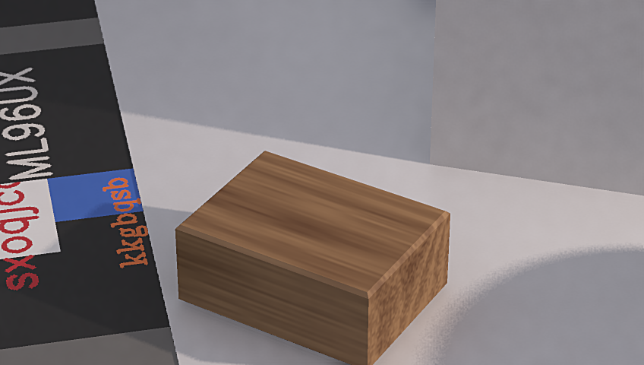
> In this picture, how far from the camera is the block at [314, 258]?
Looks like 20.0 inches.
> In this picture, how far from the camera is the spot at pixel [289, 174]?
Looks like 21.3 inches.
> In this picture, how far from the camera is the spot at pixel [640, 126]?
Looks like 22.2 inches.
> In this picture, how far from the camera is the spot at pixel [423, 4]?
Looks like 26.5 inches.
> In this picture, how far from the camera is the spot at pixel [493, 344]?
Looks like 20.4 inches.
